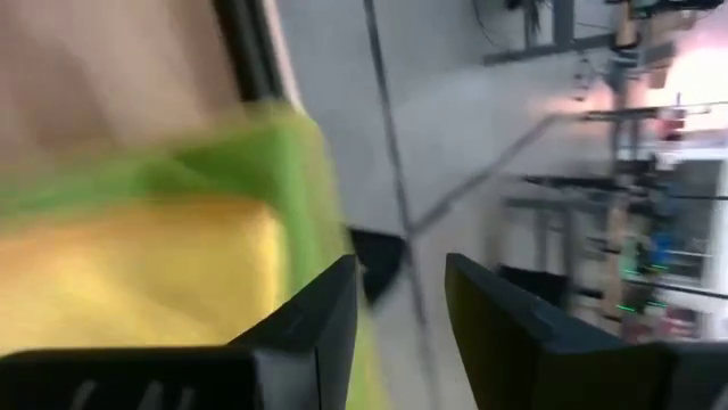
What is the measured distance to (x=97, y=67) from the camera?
158 mm

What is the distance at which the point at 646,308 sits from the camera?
124.69 inches

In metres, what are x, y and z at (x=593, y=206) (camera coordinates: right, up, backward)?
(2.039, -0.001, -3.303)

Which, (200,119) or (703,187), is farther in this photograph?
(703,187)

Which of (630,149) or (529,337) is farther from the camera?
(630,149)

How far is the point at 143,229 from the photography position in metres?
0.16

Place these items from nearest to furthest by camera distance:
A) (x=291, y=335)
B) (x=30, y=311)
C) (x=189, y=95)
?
(x=291, y=335)
(x=30, y=311)
(x=189, y=95)

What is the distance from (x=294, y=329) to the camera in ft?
0.20

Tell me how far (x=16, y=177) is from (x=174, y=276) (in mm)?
68

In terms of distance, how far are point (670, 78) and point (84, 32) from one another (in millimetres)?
4269

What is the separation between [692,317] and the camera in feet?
9.92

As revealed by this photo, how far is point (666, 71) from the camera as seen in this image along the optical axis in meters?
3.22

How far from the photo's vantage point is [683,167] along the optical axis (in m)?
3.15

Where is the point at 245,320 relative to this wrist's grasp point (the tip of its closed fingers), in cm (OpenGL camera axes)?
(-6.8, -3.5, -6.3)

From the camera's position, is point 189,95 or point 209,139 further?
point 189,95

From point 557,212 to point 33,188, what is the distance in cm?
382.7

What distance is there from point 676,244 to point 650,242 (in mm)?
195

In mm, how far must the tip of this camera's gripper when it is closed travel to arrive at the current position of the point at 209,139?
107

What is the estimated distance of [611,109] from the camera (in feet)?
11.81

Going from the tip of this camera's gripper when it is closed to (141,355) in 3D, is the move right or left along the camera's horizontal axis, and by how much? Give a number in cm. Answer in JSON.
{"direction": "left", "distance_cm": 3.2}

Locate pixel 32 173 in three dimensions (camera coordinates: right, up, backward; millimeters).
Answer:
(-132, 13, -144)

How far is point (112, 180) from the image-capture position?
0.16 metres

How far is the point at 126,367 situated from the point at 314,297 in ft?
0.14

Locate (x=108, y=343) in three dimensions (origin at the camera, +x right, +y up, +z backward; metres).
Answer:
(-0.108, -0.057, -0.152)

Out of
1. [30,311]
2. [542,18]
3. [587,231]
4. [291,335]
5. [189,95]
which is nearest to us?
[291,335]

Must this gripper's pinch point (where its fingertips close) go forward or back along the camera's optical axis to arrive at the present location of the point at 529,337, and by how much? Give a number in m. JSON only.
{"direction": "back", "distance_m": 0.048}

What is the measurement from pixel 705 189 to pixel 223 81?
4.10m
